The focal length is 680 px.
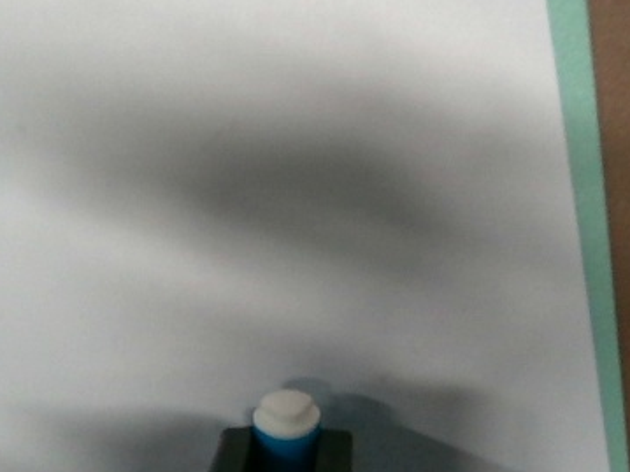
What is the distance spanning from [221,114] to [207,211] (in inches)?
0.92

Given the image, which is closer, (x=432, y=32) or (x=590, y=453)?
(x=432, y=32)

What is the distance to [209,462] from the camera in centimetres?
17.9

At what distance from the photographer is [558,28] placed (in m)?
0.151

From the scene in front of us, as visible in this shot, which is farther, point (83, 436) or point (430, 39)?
point (83, 436)

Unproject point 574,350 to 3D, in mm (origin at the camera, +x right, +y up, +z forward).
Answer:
(65, -28, 167)

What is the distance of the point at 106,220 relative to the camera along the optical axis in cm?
16.6

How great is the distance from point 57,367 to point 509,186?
0.399ft

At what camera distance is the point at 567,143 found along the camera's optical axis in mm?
156

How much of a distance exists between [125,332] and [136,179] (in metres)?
0.039

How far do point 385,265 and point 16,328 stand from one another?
0.094 meters

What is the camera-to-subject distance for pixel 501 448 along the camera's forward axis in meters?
0.174

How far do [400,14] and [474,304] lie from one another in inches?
2.80

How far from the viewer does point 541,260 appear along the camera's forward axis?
0.163 m

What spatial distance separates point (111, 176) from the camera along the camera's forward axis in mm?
164

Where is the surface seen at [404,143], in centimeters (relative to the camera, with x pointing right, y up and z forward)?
(2.1, 2.2, 15.8)

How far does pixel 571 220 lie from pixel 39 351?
13.6cm

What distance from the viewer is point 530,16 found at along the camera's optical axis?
5.94 inches

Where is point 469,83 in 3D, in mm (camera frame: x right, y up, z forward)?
(36, 35, 155)

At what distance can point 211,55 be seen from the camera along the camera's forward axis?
0.156 m
